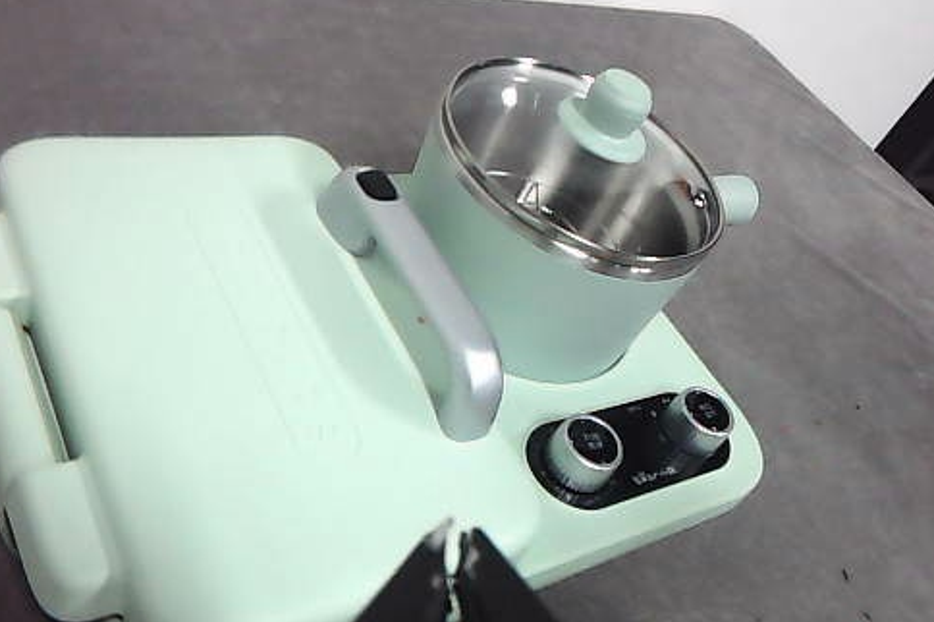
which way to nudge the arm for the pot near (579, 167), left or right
right

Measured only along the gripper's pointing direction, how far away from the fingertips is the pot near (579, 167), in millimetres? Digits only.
337

